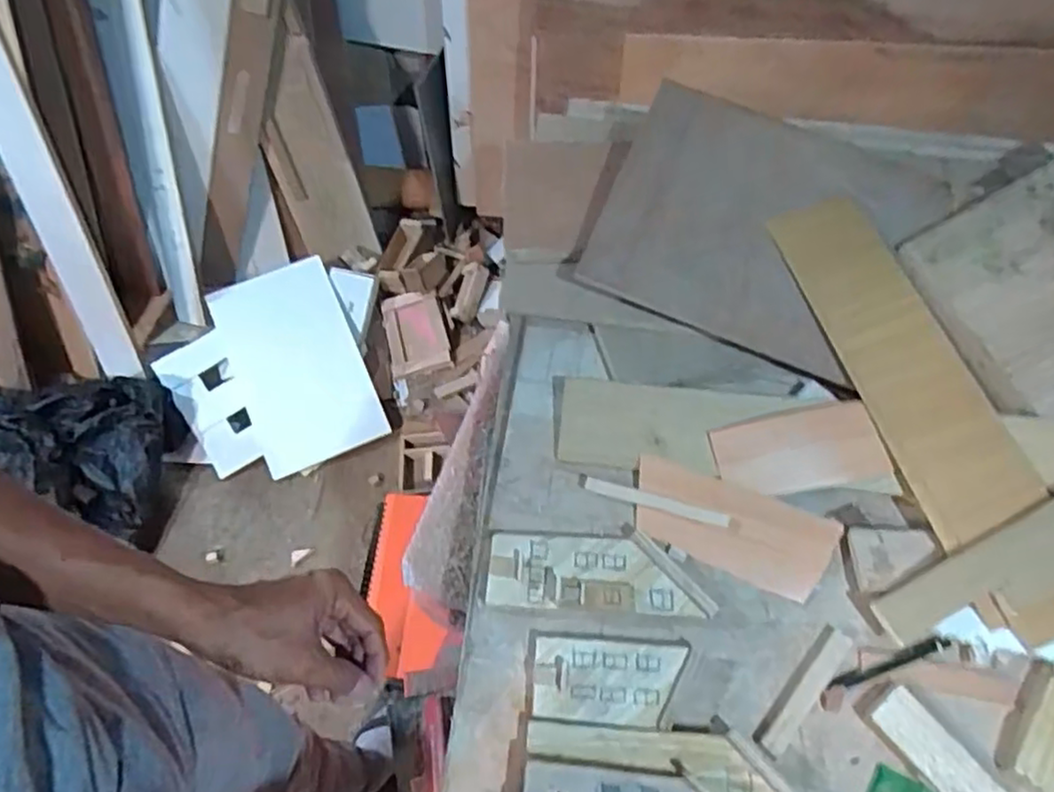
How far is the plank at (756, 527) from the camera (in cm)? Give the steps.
Edge pixels: (637, 483), (833, 556)
Real span across the line of sight ≈ 19.7 cm
Span in the image = sqrt((833 - 637)^2 + (556 - 483)^2) = 209 px
Focal length ≈ 700 px
Depth = focal length * real span / span in the image = 700 * 19.7 / 209 = 66.0 cm
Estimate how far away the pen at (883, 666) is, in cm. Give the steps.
Edge pixels: (827, 689), (949, 638)
Real span across the line of sight ≈ 11.3 cm
Span in the image = sqrt((949 - 827)^2 + (689 - 638)^2) = 132 px
Depth = focal length * real span / span in the image = 700 * 11.3 / 132 = 59.9 cm
